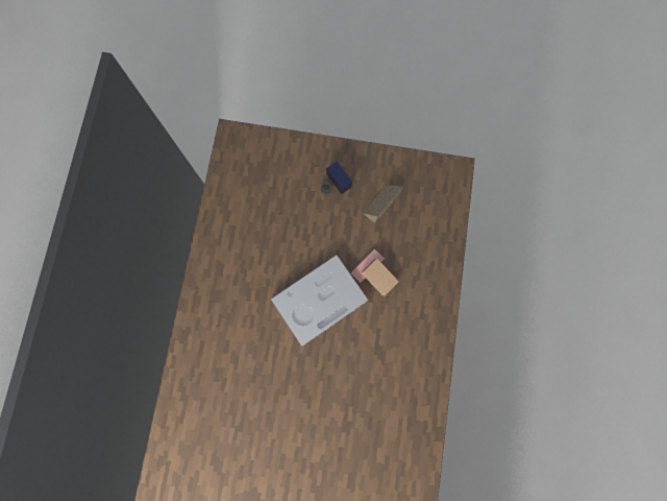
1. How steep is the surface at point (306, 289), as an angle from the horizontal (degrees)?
0 deg
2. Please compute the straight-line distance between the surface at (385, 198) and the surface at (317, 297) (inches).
11.1 in
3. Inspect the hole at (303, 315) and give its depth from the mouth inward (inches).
0.3 in
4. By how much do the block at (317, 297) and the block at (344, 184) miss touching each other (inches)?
6.1 in
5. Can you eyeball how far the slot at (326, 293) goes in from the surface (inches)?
0.3 in
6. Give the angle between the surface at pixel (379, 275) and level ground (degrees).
12 deg
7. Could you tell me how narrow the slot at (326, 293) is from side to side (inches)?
0.9 in
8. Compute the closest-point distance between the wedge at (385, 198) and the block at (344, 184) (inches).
2.4 in
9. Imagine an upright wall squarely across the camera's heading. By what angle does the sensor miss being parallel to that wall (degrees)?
78 deg
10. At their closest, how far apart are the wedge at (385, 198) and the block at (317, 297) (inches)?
4.9 in
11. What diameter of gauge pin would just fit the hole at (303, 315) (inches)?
1.9 in
